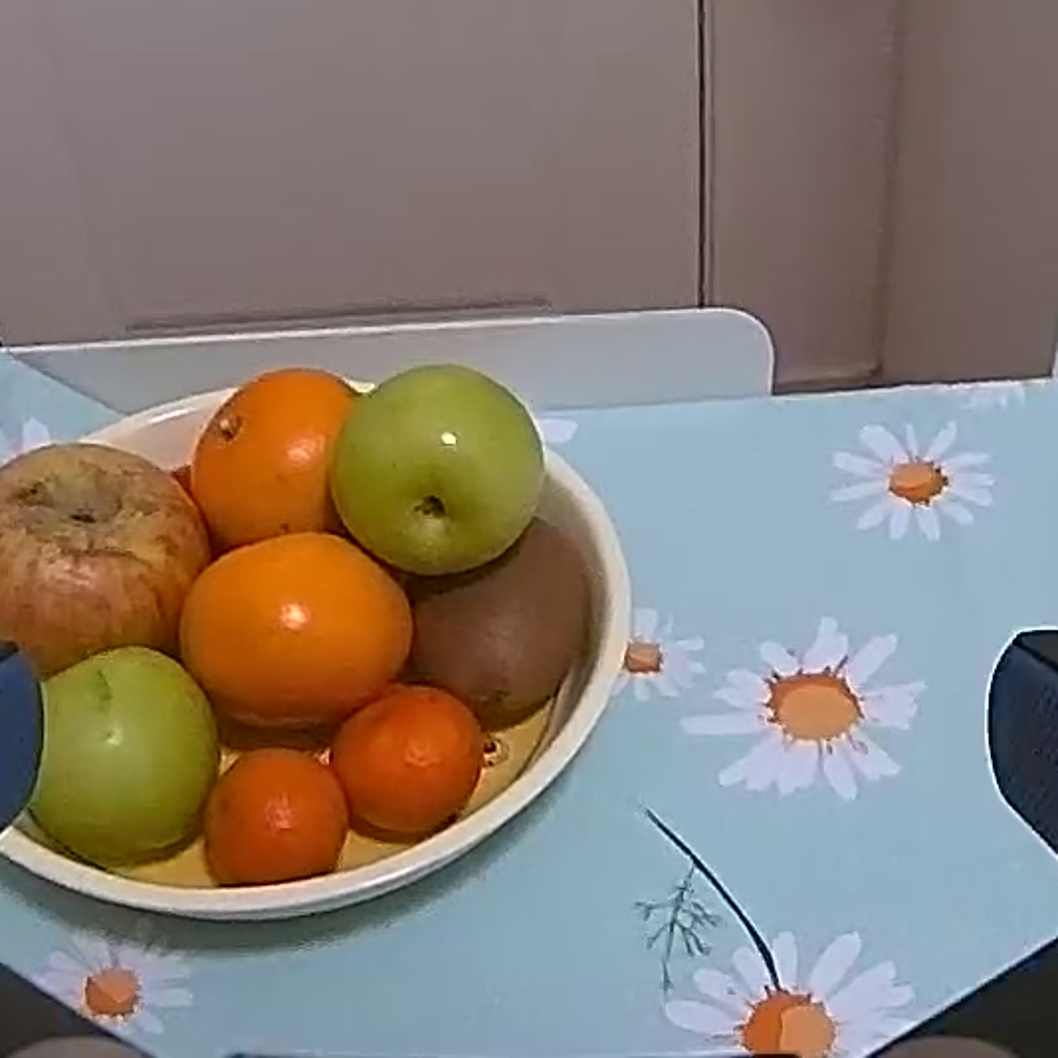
Question: How broad is the fruit at x=438, y=458 (cm)?
Answer: Probably around 5 centimeters.

Question: Work out how far the bowl at x=187, y=886 is from the fruit at x=438, y=458. [cm]
Answer: It's about 13 centimeters.

